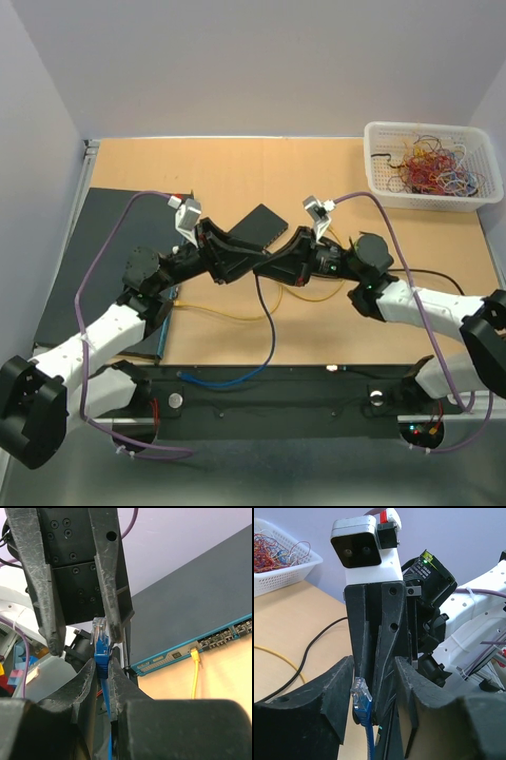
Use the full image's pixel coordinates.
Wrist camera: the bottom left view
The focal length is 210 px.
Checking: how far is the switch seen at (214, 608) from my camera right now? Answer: Roughly 41.1 centimetres.
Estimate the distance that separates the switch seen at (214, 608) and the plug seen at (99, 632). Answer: ~33.9 centimetres
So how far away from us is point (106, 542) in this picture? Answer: Looks like 14.5 centimetres.
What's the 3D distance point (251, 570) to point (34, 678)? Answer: About 81.3 centimetres.
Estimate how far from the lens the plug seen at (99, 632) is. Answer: The camera is 13.4 centimetres from the plug seen at (99, 632).
